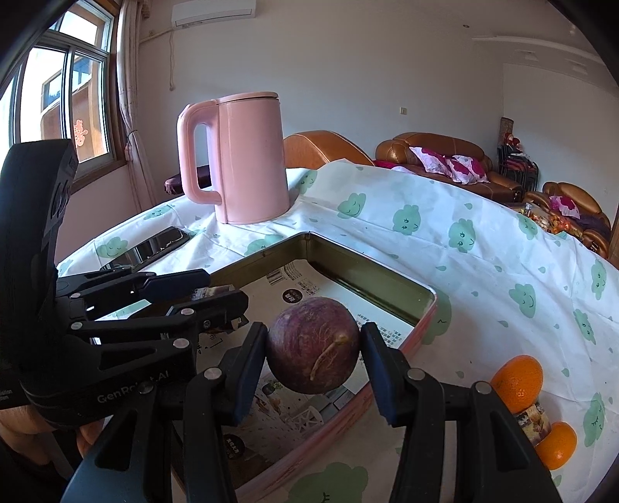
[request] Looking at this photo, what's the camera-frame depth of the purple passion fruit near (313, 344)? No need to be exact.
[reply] Estimated at 10 cm.
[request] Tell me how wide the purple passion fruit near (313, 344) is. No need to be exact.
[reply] 4 cm or so.
